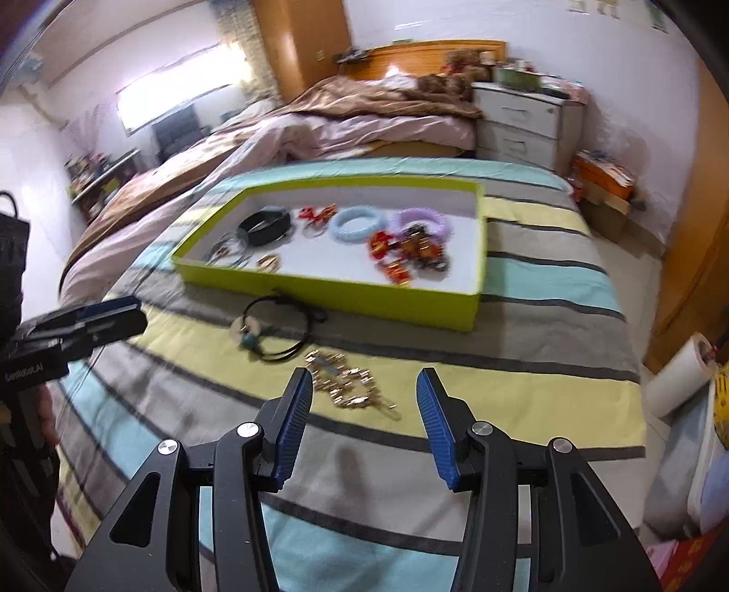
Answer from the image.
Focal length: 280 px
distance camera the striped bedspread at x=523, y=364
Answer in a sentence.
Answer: I'd estimate 142 mm.
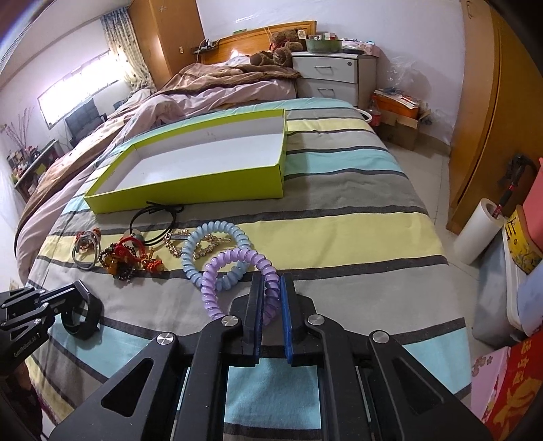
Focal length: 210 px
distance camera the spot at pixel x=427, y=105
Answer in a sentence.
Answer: I'd estimate 901 mm.
